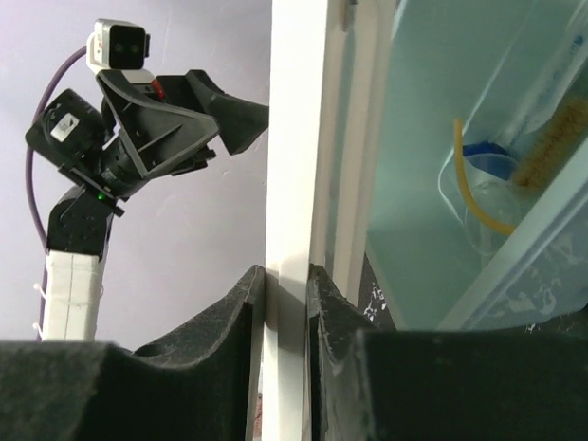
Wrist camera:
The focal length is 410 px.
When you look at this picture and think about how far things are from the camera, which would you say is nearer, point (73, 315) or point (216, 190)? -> point (73, 315)
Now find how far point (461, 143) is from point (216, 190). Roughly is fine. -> about 22 inches
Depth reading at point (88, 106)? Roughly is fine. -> about 17 inches
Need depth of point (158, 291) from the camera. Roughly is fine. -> about 34 inches
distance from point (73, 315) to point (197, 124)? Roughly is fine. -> about 11 inches
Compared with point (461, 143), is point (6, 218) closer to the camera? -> no
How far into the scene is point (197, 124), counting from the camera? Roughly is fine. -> about 13 inches
